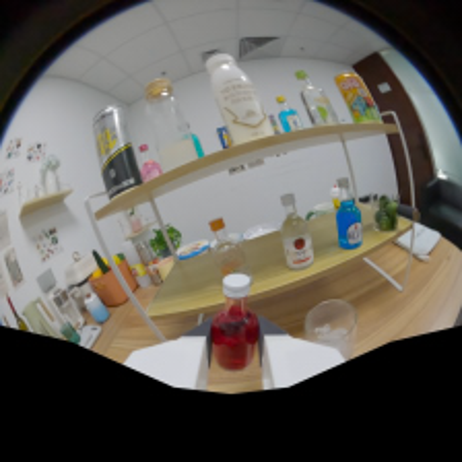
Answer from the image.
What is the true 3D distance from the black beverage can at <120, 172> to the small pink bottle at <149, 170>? 4.4 inches
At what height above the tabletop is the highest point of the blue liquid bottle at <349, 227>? 9.3 inches
